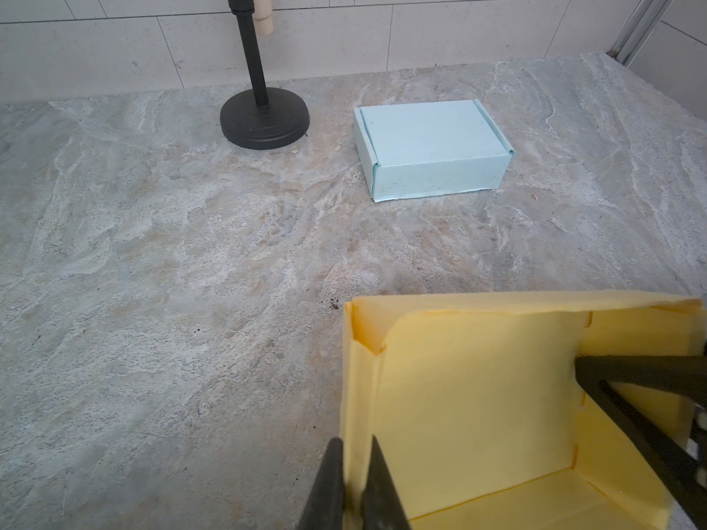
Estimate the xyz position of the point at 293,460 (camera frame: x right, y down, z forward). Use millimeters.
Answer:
(-41, 124, 194)

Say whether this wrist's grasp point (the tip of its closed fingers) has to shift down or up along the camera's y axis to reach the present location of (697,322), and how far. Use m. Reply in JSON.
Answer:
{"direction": "up", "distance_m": 0.034}

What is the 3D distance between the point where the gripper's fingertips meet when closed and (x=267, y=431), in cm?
13.8

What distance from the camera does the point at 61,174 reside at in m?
0.344

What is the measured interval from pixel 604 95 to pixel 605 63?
11.4cm

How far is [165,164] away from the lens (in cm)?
35.8

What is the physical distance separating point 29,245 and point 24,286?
1.89 inches

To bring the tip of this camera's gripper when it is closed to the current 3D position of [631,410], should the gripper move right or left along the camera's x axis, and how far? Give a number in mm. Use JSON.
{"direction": "right", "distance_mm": 132}

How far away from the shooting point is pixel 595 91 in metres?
0.495

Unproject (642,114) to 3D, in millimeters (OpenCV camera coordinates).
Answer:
(436, -211, 460)

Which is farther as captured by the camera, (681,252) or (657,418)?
(681,252)

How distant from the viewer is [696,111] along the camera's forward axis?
1.659 feet

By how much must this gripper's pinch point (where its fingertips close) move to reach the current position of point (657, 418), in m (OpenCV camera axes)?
(0.140, 0.009, 0.041)

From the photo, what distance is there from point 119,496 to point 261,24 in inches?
17.96

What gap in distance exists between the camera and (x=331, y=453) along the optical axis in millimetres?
81

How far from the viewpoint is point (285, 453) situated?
7.71 inches

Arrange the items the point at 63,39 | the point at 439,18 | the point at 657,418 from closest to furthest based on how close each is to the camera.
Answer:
the point at 657,418, the point at 63,39, the point at 439,18

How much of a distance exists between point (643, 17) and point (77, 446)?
951 mm

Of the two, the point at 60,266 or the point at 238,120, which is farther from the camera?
the point at 238,120

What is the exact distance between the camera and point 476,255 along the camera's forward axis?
11.74 inches

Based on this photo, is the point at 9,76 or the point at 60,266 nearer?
the point at 60,266

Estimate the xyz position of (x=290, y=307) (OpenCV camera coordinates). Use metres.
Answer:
(-0.055, 0.036, 0.258)

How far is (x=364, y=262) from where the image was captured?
289 millimetres

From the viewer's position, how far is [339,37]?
19.11 inches

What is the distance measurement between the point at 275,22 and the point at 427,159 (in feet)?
1.083

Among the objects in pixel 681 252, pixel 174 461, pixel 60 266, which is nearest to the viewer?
pixel 174 461

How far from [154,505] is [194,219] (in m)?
0.232
